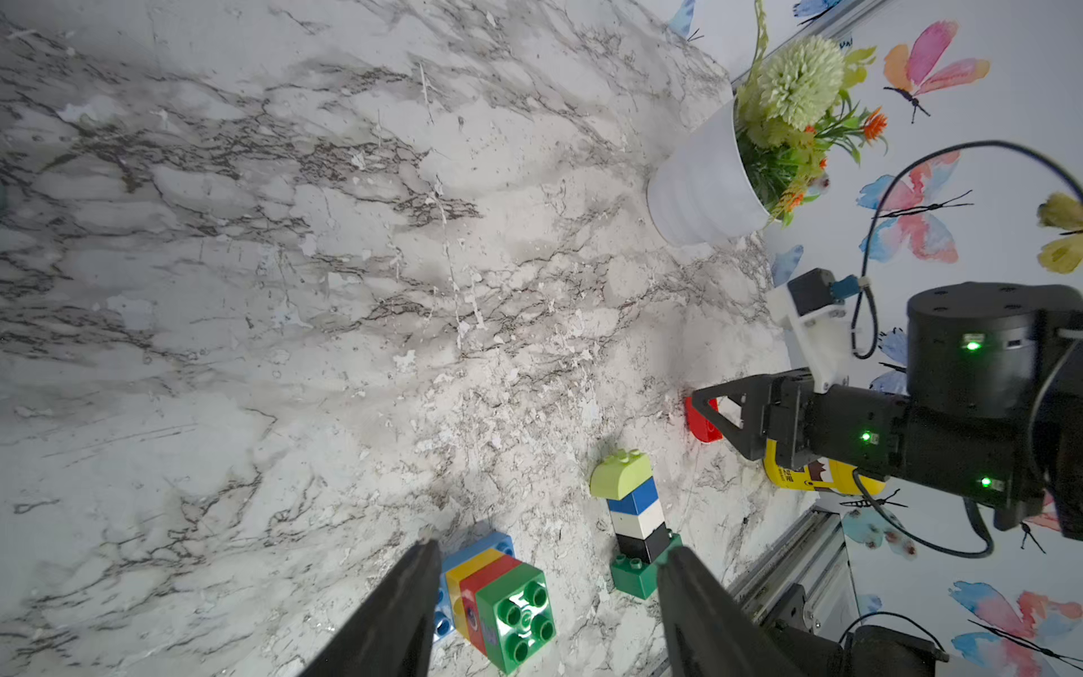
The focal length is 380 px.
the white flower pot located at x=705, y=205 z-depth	39.2 cm
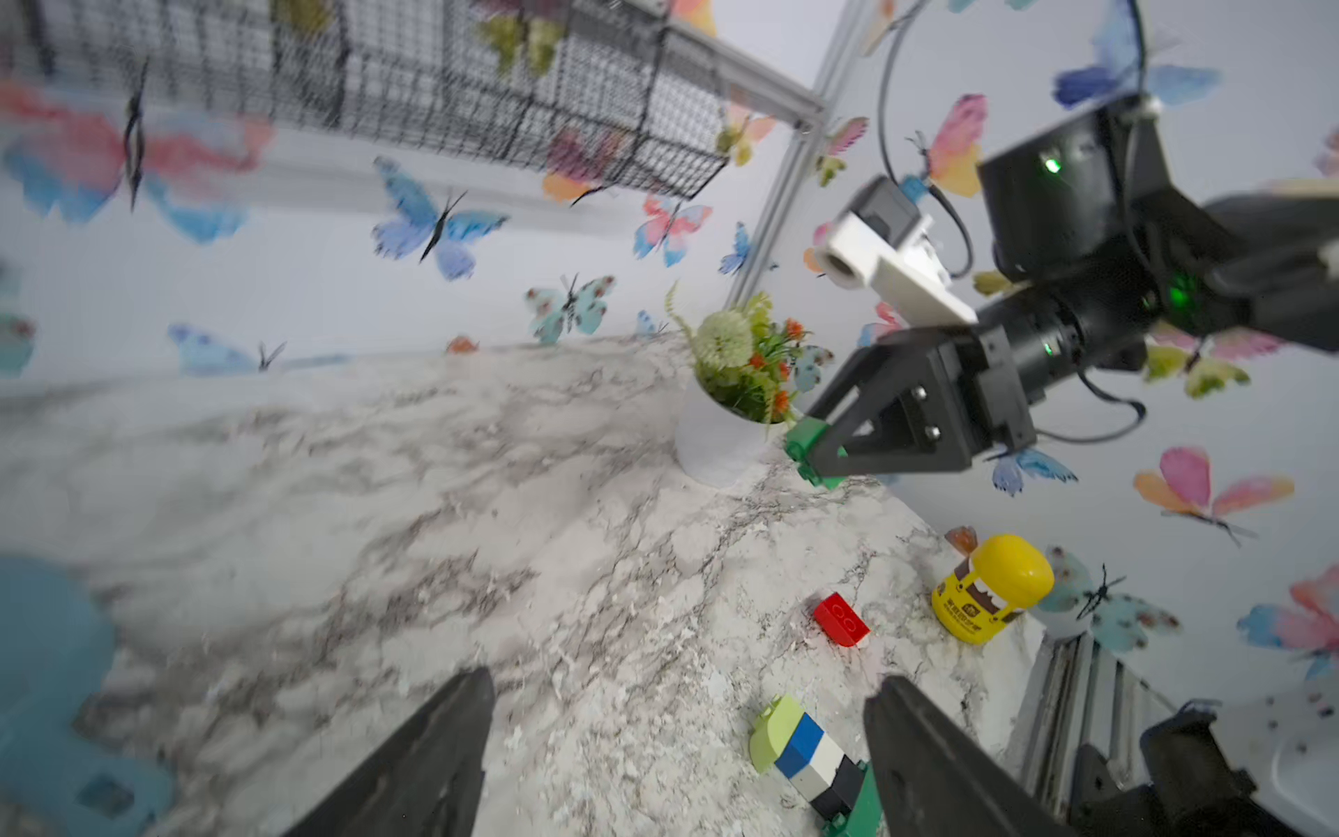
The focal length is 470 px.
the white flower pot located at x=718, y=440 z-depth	53.9 cm
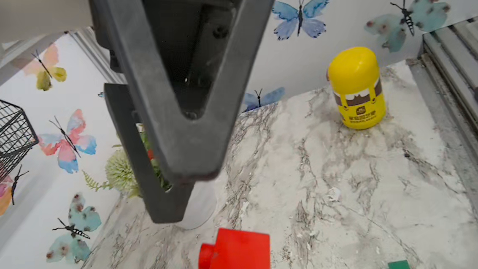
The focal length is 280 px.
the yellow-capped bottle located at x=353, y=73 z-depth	44.7 cm
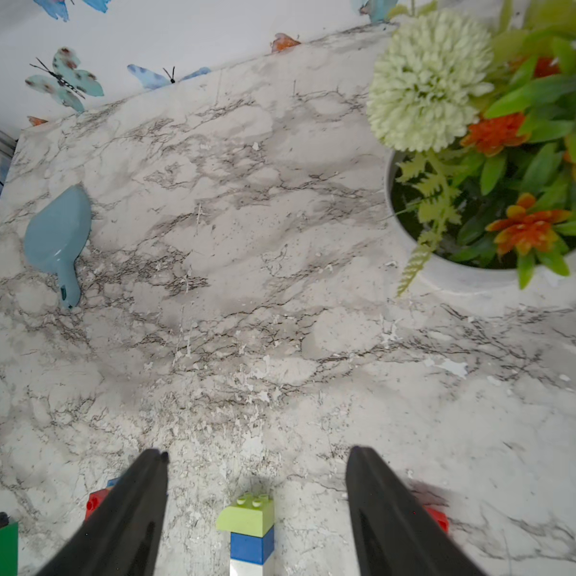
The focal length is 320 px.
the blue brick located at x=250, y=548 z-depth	28.1 cm
